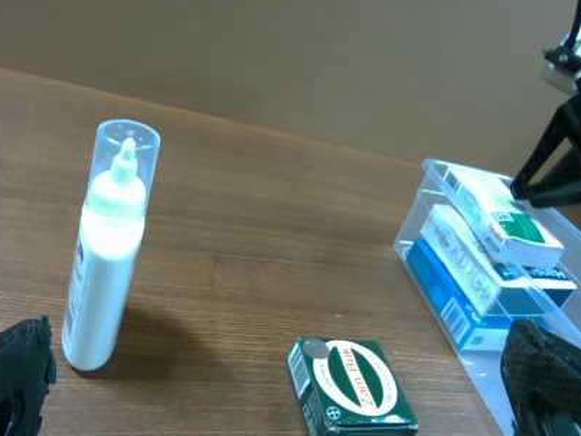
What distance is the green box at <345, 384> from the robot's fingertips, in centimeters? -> 21.0 cm
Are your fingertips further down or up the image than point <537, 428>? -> Up
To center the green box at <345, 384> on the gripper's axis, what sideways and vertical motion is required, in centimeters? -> 3.9 cm right, 16.3 cm down
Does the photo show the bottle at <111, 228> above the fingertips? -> Yes
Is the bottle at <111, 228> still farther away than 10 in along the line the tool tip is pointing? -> No
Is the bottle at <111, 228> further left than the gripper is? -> Yes
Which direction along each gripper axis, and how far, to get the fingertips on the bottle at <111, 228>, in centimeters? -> 7.9 cm left, 4.6 cm down, 11.5 cm forward
